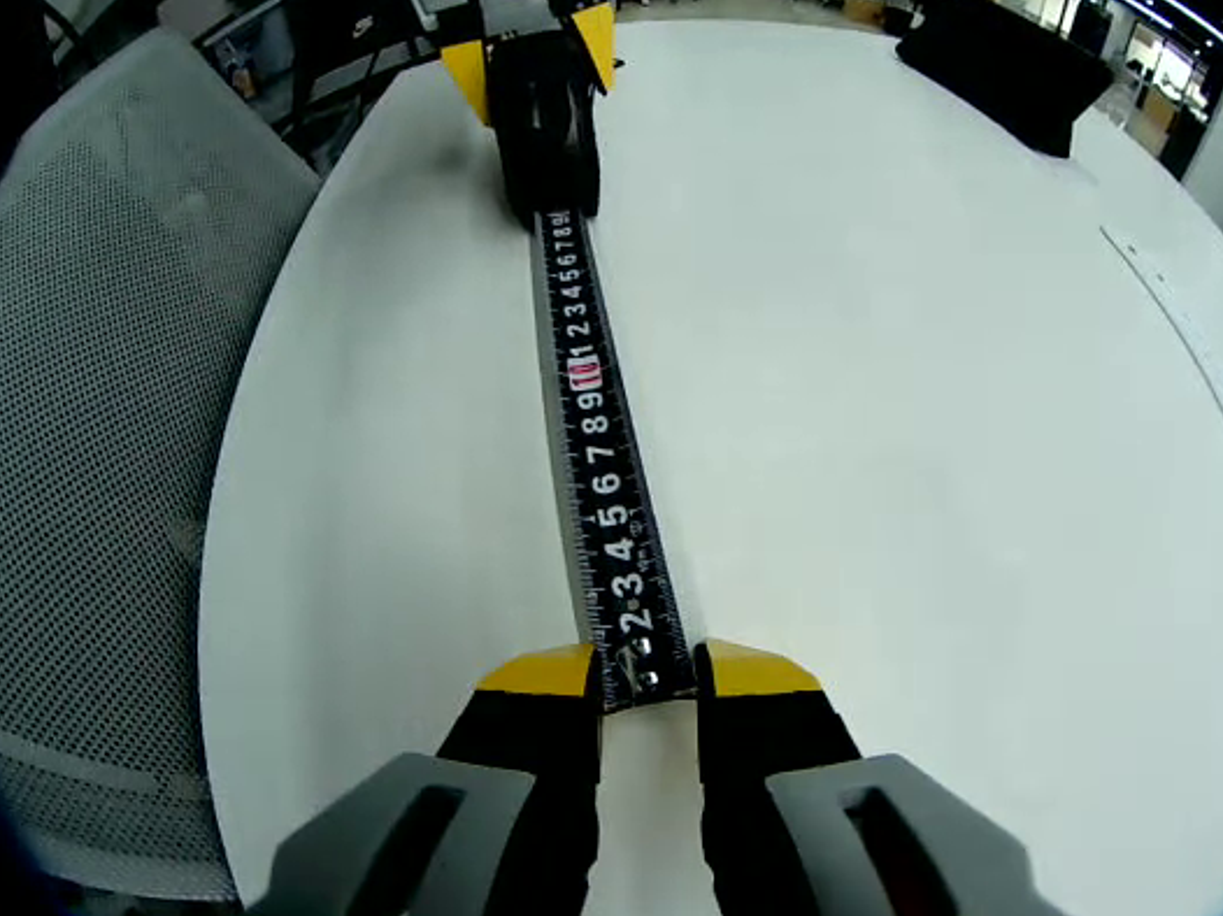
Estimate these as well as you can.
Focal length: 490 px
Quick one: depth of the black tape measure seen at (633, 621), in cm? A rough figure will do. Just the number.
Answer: 12
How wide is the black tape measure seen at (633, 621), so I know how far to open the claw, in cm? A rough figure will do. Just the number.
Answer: 2
